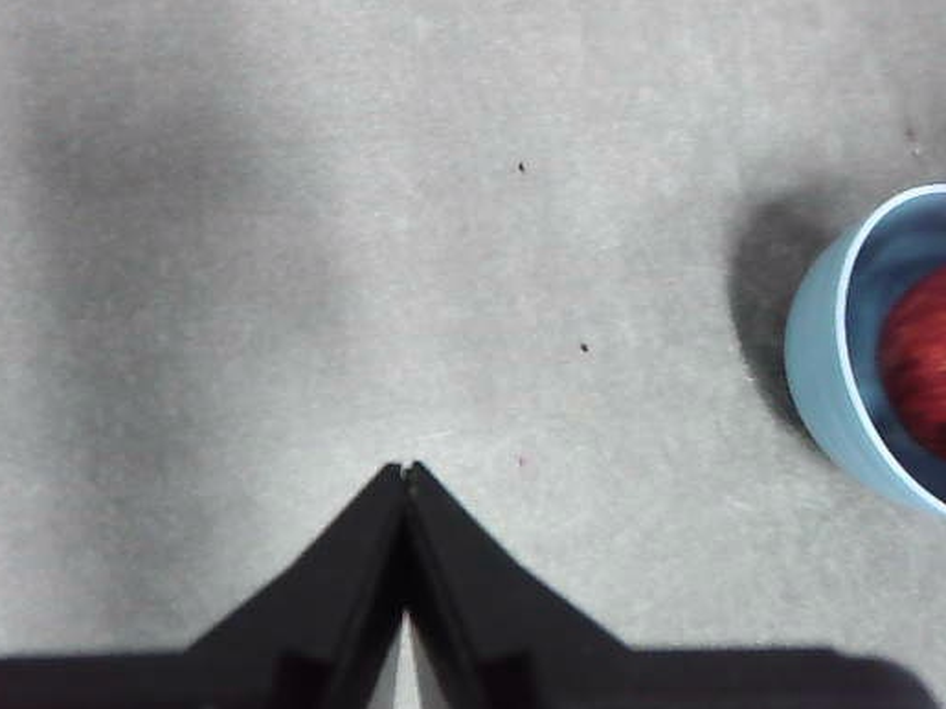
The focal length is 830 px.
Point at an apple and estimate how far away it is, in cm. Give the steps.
Pixel: (932, 357)
Edge pixels: (927, 276), (927, 449)
Span in the image = 449 - 276 = 173 px
Physical span: about 6.4 cm
Depth = focal length * physical span / span in the image = 830 * 6.4 / 173 = 30.7 cm
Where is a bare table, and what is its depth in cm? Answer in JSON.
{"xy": [263, 155], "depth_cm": 29.0}
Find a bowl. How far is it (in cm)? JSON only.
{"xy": [840, 357], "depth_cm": 26.9}
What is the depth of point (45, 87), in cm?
27.6
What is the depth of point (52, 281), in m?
0.26
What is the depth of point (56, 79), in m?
0.28
